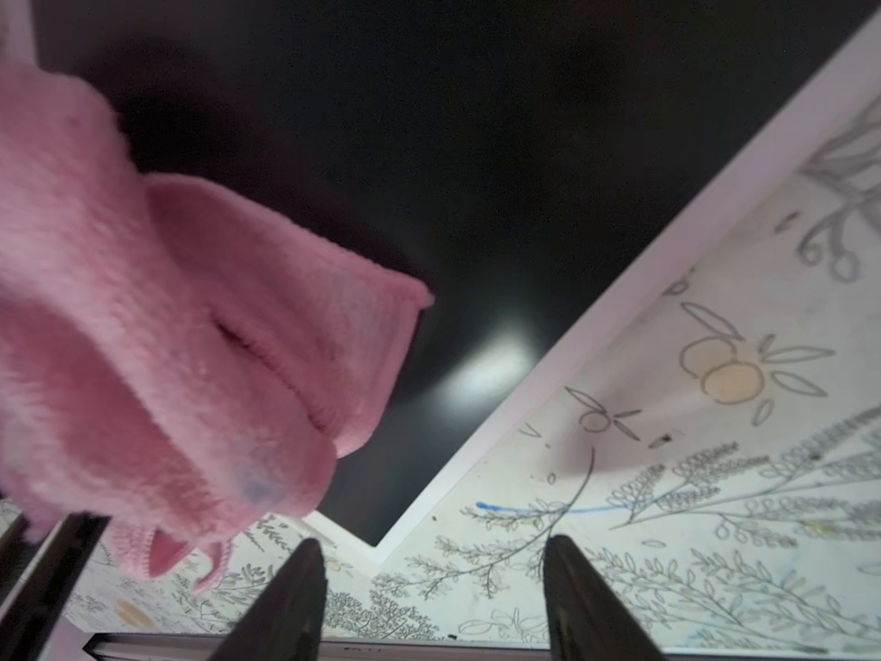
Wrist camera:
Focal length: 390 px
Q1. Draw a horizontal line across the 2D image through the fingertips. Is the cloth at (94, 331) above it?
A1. Yes

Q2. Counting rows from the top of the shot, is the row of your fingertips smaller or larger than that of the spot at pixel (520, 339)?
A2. Larger

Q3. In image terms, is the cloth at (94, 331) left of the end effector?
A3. Yes

